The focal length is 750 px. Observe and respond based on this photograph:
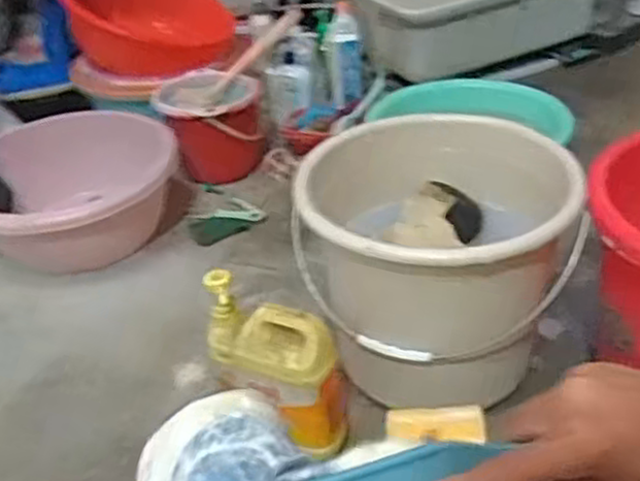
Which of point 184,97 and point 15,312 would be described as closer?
point 15,312

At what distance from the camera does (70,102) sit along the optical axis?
1706 mm

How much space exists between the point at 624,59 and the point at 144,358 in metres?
1.413

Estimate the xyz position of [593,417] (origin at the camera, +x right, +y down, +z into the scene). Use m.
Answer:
(0.122, 0.079, 0.325)

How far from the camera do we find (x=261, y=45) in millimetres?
1567

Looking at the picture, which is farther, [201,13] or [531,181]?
[201,13]

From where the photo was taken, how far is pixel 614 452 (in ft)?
1.049

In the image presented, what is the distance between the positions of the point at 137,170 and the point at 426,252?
2.637 feet

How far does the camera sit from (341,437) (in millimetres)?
919

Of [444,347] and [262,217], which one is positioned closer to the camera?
[444,347]

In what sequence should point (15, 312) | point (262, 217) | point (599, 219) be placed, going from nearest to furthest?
1. point (599, 219)
2. point (15, 312)
3. point (262, 217)

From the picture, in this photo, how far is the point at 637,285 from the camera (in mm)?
811

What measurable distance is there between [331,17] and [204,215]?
0.666 m

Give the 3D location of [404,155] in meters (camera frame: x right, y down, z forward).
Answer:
(0.114, -0.114, 1.012)

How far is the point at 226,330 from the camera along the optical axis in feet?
2.793

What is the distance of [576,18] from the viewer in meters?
1.808

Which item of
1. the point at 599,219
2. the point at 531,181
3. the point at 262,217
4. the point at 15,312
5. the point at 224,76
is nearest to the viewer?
the point at 599,219

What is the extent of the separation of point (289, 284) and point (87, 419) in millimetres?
376

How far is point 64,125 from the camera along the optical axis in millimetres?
1379

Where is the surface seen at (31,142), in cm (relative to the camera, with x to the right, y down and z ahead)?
(-50.7, -17.0, 137.3)

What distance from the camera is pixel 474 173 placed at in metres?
1.017

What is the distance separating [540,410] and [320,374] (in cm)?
48.0

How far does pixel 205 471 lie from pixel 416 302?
47.5cm
